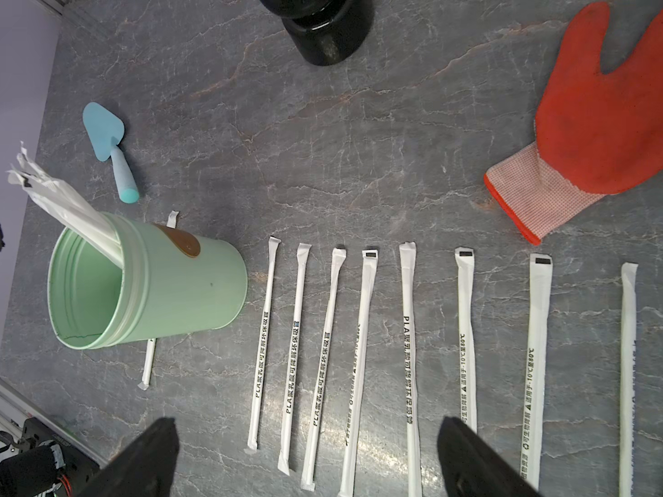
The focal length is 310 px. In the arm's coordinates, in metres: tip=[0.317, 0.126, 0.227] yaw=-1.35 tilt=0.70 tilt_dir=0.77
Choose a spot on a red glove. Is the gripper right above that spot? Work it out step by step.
Red glove: pixel (618, 121)
Going straight down, the gripper lands at: (396, 348)
Gap right in the image ≈ 0.166 m
Gap up in the image ≈ 0.165 m
Image right, in the arm's axes = (cos(yaw), sin(yaw)) = (cos(-1.35), sin(-1.35)) = (0.219, -0.976)
Image up, in the arm's axes = (-sin(yaw), cos(yaw)) = (0.976, 0.219)
Move = gap right * image right + gap up * image up = 0.166 * (0.219, -0.976) + 0.165 * (0.976, 0.219) = (0.197, -0.126) m
New position = tip + move = (0.317, 0.126) + (0.197, -0.126) = (0.514, 0.000) m
Length of the move = sqrt(0.197^2 + (-0.126)^2) = 0.234 m
Lined up (within 0.02 m)? 0.234 >= 0.02, so no
